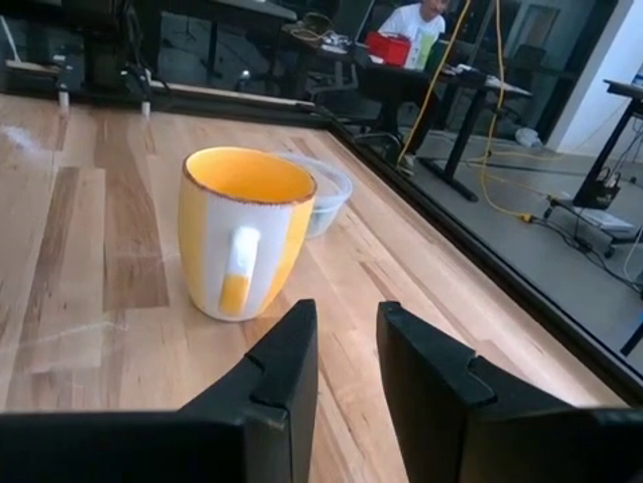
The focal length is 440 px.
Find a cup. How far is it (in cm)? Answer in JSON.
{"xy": [257, 183], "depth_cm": 31.4}
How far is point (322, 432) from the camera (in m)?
0.25
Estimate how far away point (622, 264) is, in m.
2.87
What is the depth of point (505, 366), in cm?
34.5
